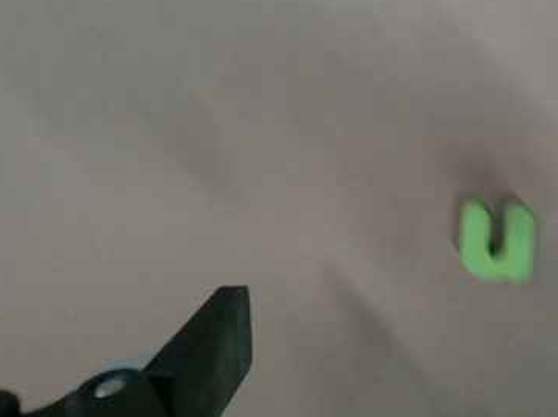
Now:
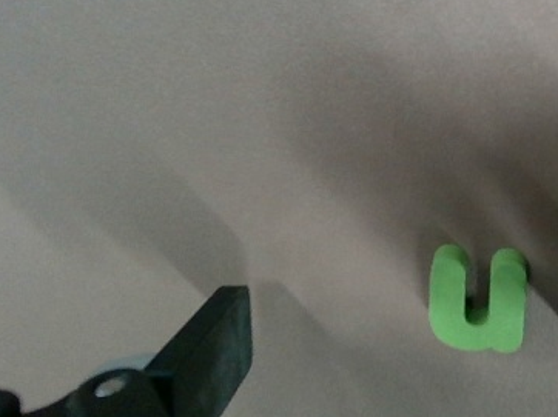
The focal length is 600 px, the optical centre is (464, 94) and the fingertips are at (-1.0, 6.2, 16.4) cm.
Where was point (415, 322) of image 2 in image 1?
[445, 260]
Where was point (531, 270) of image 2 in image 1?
[537, 222]
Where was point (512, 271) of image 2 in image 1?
[524, 220]
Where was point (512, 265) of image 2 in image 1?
[523, 215]
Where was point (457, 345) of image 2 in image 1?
[482, 278]
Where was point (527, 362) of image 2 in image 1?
[536, 296]
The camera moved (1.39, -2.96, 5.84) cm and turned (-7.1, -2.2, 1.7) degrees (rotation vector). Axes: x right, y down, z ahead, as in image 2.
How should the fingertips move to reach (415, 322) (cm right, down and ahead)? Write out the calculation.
Match in image 1: (445, 260)
Lens distortion: small
Corrected for the turn = (445, 260) rotated by (7.1, 2.2, -1.7) degrees = (472, 182)
Shift in y = 182 - 322 = -140 px
Pixels from centre = 182 - 94 = 88 px
Depth = (focal length * move down - pixels from centre * move ahead) / shift = (600 * (-2.96) - 88 * 5.84) / (-140) = (-1776 - 513.92) / (-140) = -2289.92 / (-140) = 16.4 cm
Right of the camera = (x - centre x) * depth / focal length = (415 - 464) * 16.4 / 600 = -1.3 cm
Down from the camera = (y - centre y) * depth / focal length = (322 - 94) * 16.4 / 600 = 6.2 cm
From the fingertips = (right, down, depth) - fingertips = (-1.3, 6.2, 16.4) - (-1.0, 6.2, 16.4) = (-0.3, 0.0, 0.0) cm
If I closed now, would that point be between the fingertips? yes
